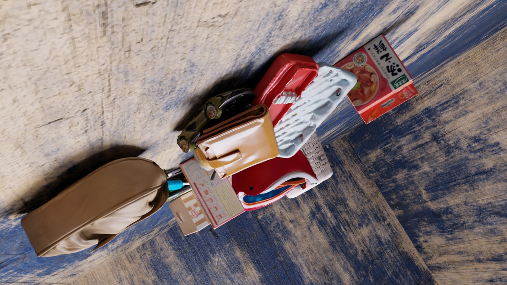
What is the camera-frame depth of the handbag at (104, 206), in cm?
53.2
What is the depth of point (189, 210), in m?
0.876
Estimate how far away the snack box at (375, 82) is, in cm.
68.5
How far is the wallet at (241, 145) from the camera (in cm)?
53.2
